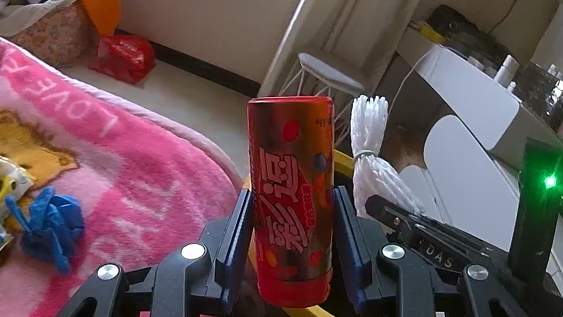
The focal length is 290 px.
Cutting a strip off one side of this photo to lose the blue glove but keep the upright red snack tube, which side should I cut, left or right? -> Left
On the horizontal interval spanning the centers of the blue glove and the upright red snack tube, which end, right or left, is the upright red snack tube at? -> Right
